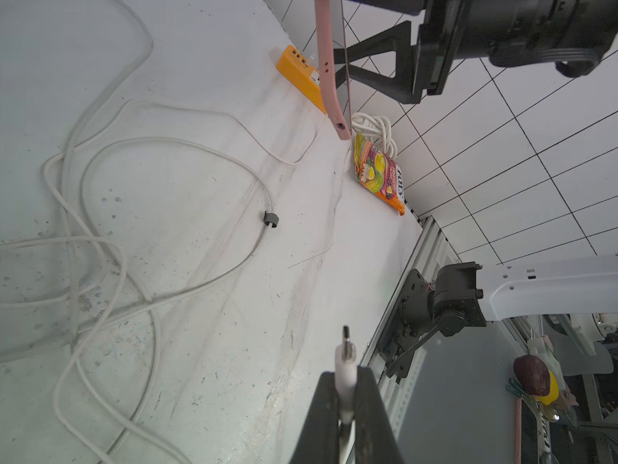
Query: how far away is pixel (x=346, y=231) from the camera in this shot
1. 38.0 in
2. 167.6 in
3. 79.8 in
4. 18.1 in
Result: 4
Query: I want to know how far pixel (x=431, y=147) is from the camera.
1. 49.4 in
2. 104.5 in
3. 23.3 in
Result: 3
Query: What distance separates pixel (x=346, y=231) from pixel (x=163, y=426)?
1. 3.3 in
2. 6.6 in
3. 13.1 in
4. 26.0 in
Result: 3
Query: what is distance of pixel (x=403, y=141) to the camera
1. 24.5 in
2. 8.5 in
3. 14.5 in
Result: 1
Query: what's the real distance pixel (x=416, y=301) to pixel (x=431, y=147)
1. 29.2 in
2. 14.0 in
3. 6.7 in
4. 3.2 in
Result: 2
Query: From the camera, how far is pixel (x=163, y=426)?
1. 9.5 in
2. 5.4 in
Result: 1
